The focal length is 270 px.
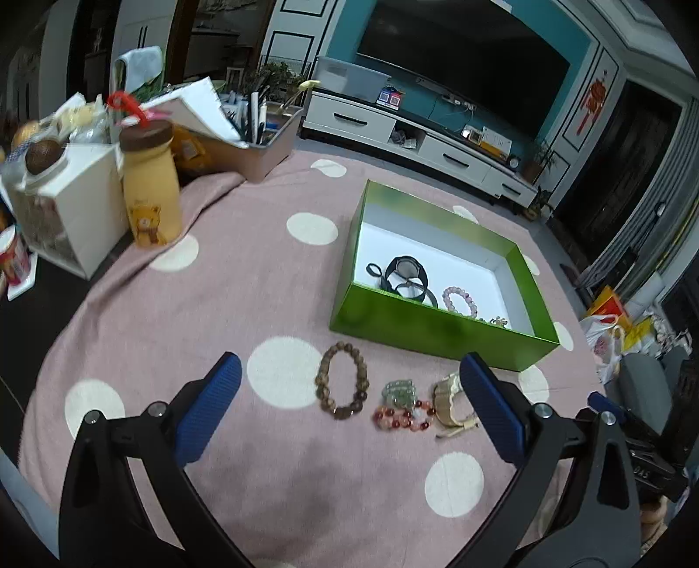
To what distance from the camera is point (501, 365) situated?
0.286m

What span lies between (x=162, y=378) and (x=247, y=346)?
85mm

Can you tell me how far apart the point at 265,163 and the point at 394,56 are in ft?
5.948

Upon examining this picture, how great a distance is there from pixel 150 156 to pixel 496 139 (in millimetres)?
2459

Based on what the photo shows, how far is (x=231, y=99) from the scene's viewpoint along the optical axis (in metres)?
0.396

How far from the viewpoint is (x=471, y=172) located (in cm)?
183.7

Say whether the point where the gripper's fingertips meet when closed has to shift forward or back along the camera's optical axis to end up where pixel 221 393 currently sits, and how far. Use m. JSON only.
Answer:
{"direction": "back", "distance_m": 0.044}

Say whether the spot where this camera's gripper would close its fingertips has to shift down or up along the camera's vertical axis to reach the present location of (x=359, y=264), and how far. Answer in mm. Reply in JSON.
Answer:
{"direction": "up", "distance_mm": 51}

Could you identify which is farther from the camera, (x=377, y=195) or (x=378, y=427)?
(x=377, y=195)

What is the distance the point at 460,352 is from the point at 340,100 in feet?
5.719

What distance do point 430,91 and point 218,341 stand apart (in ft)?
7.262

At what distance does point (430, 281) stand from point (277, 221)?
0.227 metres

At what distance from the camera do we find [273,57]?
1443mm

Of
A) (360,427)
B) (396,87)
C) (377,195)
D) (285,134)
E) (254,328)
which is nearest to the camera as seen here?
(360,427)

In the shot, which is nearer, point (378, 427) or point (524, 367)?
point (378, 427)

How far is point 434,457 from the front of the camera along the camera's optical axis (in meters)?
0.199

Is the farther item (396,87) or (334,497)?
(396,87)

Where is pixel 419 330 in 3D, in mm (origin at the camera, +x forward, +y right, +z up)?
(248, 67, -52)

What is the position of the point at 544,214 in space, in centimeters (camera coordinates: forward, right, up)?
(233.7, 216.1, 69.2)

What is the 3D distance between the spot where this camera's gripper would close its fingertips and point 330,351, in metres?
0.120

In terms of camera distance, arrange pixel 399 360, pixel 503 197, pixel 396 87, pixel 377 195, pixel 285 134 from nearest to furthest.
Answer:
1. pixel 399 360
2. pixel 377 195
3. pixel 285 134
4. pixel 396 87
5. pixel 503 197

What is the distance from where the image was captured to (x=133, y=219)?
21.9 cm

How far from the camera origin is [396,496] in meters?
0.166

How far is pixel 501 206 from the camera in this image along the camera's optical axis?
2.122 m

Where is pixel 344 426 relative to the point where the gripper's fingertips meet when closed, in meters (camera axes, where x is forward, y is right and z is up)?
(0.071, -0.004, -0.092)

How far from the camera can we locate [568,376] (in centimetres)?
32.1

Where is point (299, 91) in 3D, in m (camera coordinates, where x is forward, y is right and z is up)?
(0.350, -0.079, 0.297)
